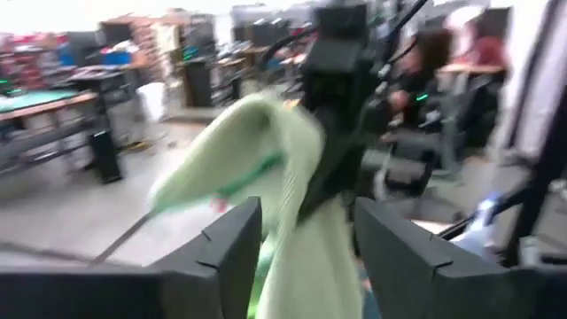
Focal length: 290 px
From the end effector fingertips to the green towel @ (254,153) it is 94 mm.
